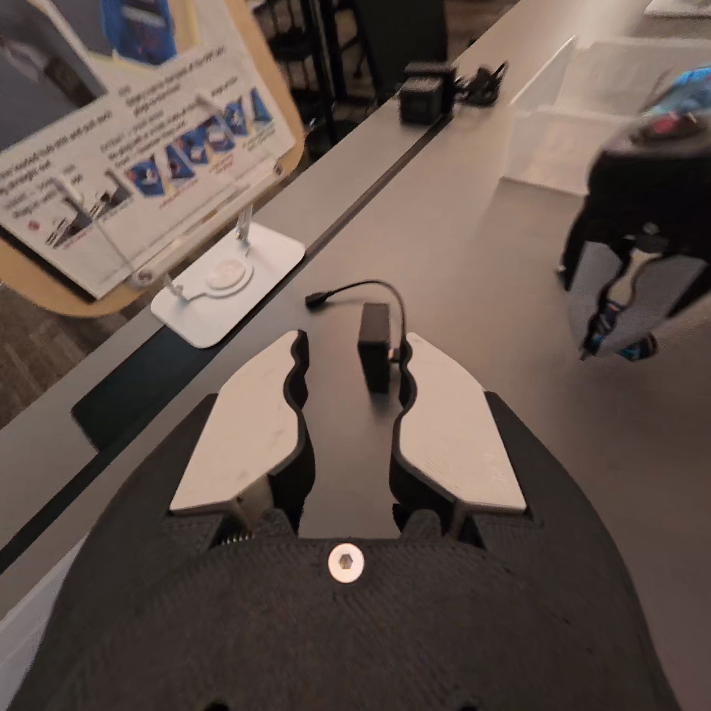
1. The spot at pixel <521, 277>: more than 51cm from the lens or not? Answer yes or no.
No
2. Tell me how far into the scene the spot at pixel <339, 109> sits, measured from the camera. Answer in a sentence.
Along the camera's viewing axis, the spot at pixel <339, 109> is 223.1cm out.
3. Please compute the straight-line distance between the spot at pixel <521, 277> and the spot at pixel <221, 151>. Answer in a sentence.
In the real scene, the spot at pixel <521, 277> and the spot at pixel <221, 151> are separated by 38.6cm, point to point.
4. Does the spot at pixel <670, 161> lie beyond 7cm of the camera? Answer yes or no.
Yes
